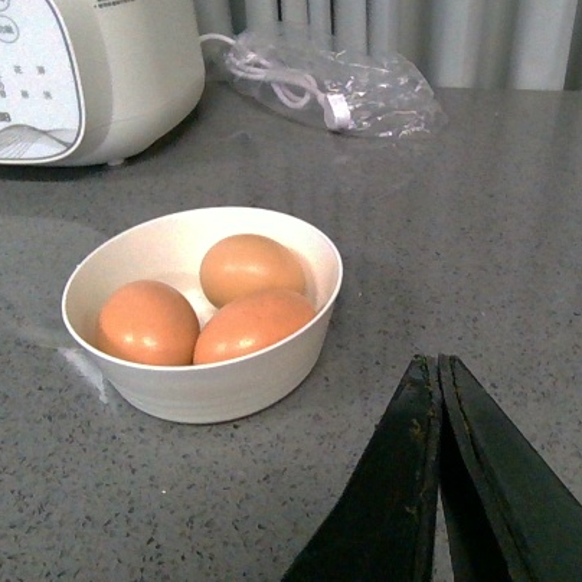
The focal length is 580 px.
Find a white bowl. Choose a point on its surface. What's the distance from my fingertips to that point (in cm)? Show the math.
Where the fingertips would meet: at (420, 372), depth ≈ 10.0 cm
White bowl: at (164, 249), depth ≈ 29.0 cm
Forward = object depth - fingertip depth = 29.0 - 10.0 = 19.0 cm
Right of the fingertips ≈ -11.5 cm
Down from the fingertips ≈ -1.9 cm
Distance = √(forward² + right² + down²) = √(19.0² + (-11.5)² + (-1.9)²) = 22.3 cm
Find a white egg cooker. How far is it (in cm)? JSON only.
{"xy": [59, 55], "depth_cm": 36.2}
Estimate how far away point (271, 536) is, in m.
0.20
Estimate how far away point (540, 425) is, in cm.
24.5
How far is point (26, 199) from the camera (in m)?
0.40
